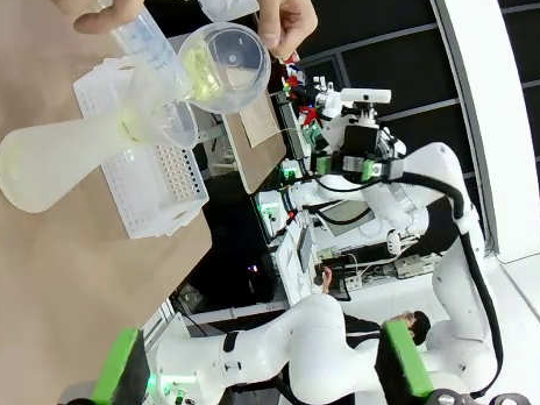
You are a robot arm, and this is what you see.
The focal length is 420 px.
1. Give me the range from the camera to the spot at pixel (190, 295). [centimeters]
238.6 centimeters.
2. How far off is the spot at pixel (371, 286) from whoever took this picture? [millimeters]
4959 millimeters.
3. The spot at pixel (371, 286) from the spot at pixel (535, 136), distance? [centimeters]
269.7 centimeters.
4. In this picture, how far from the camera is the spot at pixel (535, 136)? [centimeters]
417.2 centimeters.
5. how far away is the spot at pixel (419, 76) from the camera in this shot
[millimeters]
4667 millimeters.
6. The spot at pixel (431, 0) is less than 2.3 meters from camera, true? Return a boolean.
False
